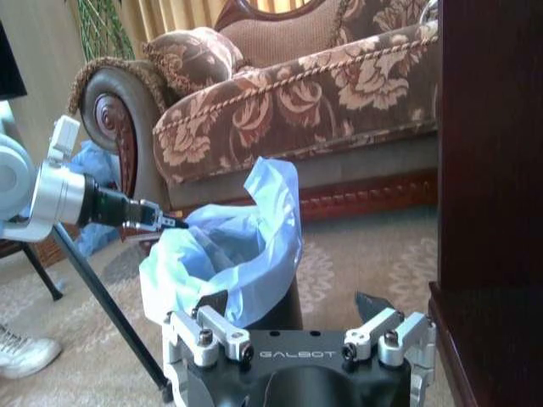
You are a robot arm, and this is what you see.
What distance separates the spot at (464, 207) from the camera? around 517 millimeters
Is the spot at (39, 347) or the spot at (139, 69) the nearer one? the spot at (39, 347)
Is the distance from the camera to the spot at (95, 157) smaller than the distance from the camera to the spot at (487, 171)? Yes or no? no
